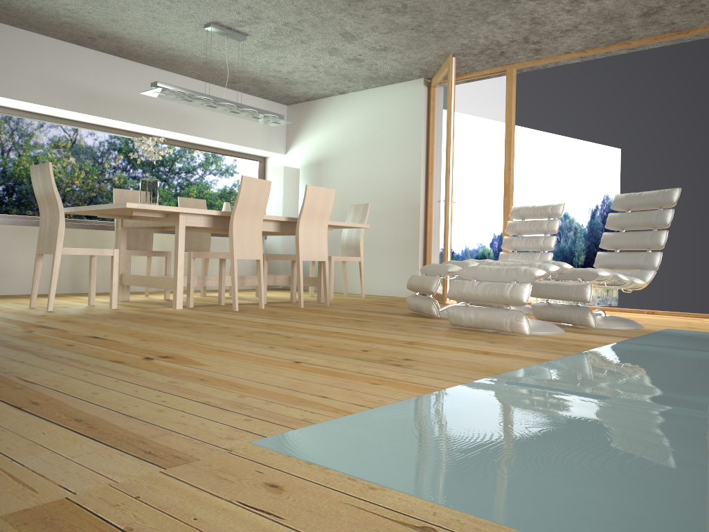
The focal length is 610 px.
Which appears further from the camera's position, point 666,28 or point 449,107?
point 449,107

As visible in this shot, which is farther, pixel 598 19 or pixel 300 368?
pixel 598 19

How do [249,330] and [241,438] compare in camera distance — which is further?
[249,330]

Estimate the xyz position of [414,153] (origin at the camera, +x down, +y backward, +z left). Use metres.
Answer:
(-1.05, -6.88, -0.67)

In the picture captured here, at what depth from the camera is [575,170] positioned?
5.85 metres

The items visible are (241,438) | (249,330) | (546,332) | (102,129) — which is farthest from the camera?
(102,129)

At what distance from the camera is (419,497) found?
3.49 ft

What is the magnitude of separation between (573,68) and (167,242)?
461 cm

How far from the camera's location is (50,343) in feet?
8.89

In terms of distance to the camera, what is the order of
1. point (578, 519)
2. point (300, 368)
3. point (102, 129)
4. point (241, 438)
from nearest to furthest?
point (578, 519) < point (241, 438) < point (300, 368) < point (102, 129)

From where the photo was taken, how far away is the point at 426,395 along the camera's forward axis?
6.13ft

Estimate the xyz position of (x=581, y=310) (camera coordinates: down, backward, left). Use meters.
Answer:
(0.41, -3.96, -1.46)

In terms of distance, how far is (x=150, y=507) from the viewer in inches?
39.0

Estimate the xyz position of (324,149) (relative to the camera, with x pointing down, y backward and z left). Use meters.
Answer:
(-1.24, -7.77, 0.38)

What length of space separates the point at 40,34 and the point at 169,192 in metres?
2.20

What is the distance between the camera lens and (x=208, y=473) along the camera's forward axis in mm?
1153

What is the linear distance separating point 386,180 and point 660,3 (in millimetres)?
3306

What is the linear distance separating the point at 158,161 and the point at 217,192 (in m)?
0.91

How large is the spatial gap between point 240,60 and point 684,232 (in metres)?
4.55

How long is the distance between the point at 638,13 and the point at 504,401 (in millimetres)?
4305

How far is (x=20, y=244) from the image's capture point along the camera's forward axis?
5.67 meters

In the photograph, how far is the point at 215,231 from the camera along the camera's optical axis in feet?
19.4

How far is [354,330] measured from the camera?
353 cm
